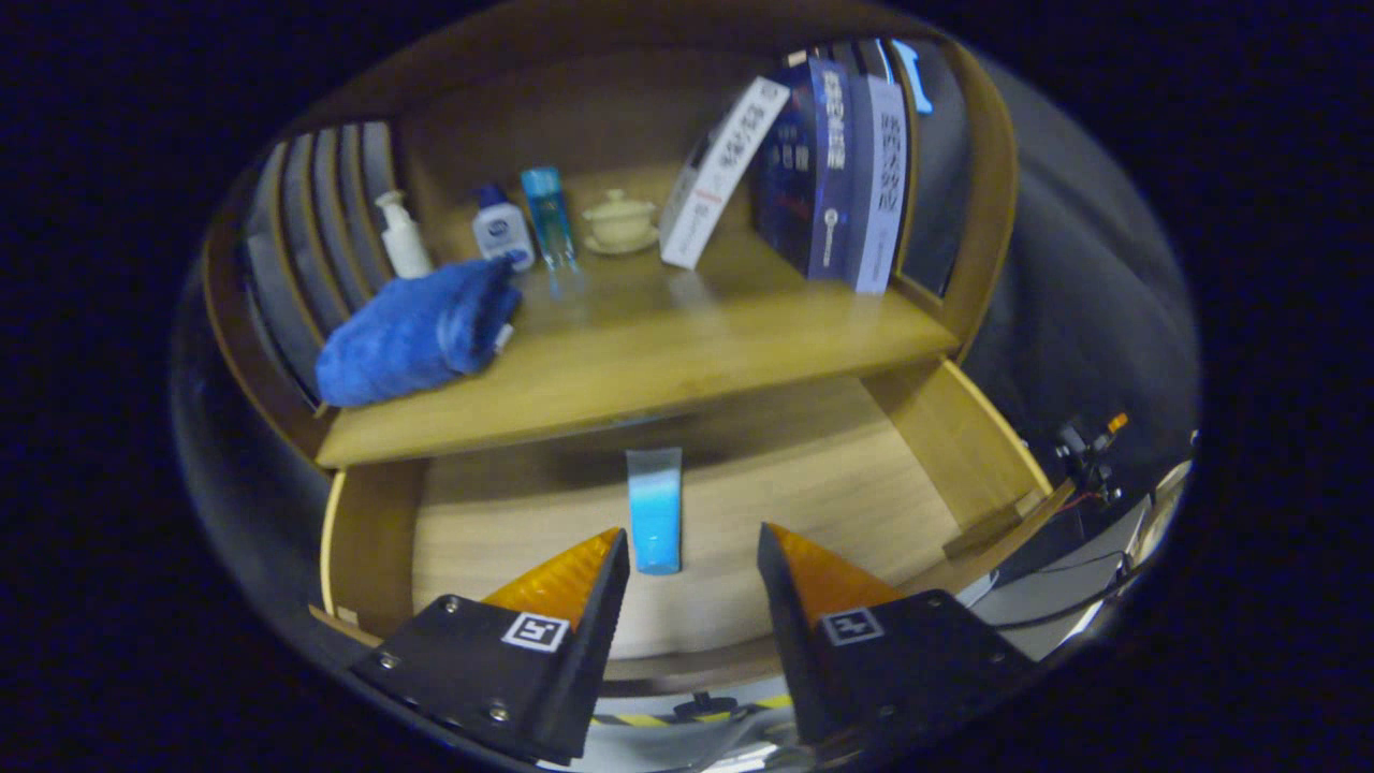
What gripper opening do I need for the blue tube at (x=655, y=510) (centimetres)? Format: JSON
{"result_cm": 4.0}
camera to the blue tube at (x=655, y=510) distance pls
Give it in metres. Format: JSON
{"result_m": 0.247}
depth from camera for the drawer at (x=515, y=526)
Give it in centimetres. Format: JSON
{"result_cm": 25.9}
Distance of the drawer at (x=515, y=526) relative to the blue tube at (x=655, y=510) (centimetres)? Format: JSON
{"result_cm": 13.2}
